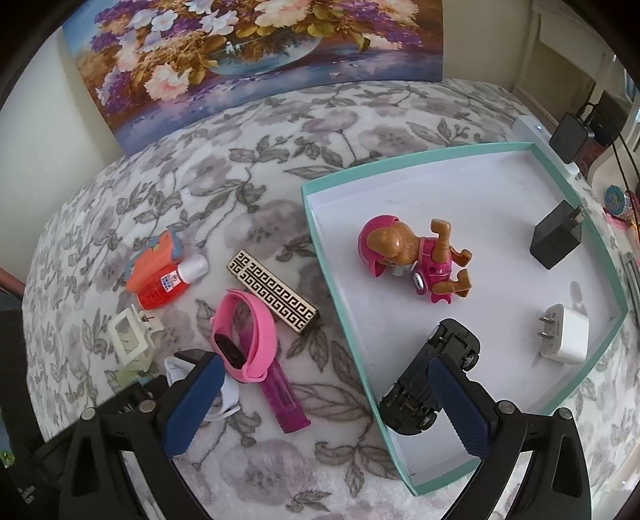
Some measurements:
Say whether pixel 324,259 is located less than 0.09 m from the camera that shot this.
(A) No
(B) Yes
A
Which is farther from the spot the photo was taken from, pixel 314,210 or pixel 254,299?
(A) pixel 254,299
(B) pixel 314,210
B
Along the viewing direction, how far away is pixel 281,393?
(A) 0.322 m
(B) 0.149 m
B
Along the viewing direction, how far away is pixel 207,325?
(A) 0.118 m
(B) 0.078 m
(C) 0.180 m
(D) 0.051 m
C
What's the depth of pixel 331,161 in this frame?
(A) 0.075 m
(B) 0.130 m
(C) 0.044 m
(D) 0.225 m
D
